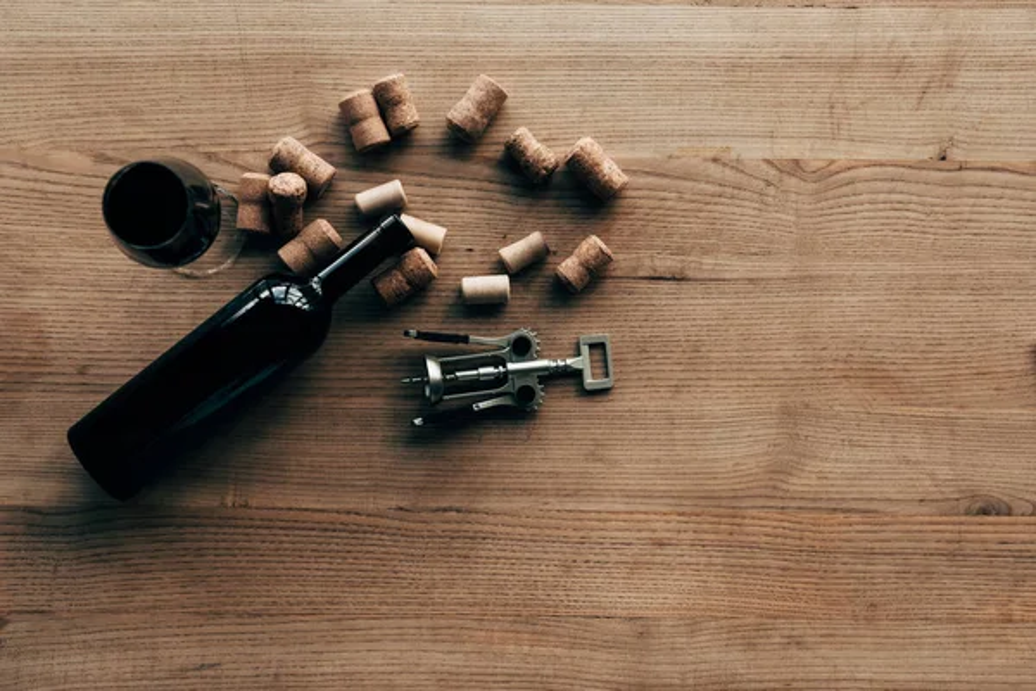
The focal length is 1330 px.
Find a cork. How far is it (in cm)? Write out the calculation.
Position in the image: (475, 109)
Endpoints: (456, 135), (496, 83)
Size in the image = sqrt((496 - 456)^2 + (135 - 83)^2) = 66 px
Physical size: about 5.0 cm
Distance = focal length * physical size / size in the image = 1330 * 5.0 / 66 = 100.8 cm
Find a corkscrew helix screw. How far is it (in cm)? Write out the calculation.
Position in the image: (499, 372)
Endpoints: (403, 382), (610, 360)
Size in the image = sqrt((610 - 403)^2 + (382 - 360)^2) = 208 px
Physical size: about 16.0 cm
Distance = focal length * physical size / size in the image = 1330 * 16.0 / 208 = 102.3 cm
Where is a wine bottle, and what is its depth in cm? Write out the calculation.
Position in the image: (220, 365)
Endpoints: (88, 469), (403, 223)
Size in the image = sqrt((403 - 88)^2 + (469 - 223)^2) = 400 px
Physical size: about 29.2 cm
Distance = focal length * physical size / size in the image = 1330 * 29.2 / 400 = 97.1 cm
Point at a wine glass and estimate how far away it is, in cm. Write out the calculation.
Position in the image: (171, 216)
Endpoints: (107, 183), (239, 251)
Size in the image = sqrt((239 - 107)^2 + (251 - 183)^2) = 148 px
Physical size: about 10.3 cm
Distance = focal length * physical size / size in the image = 1330 * 10.3 / 148 = 92.6 cm
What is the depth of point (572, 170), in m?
1.02
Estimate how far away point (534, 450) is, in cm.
103.2
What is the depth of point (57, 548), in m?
1.03
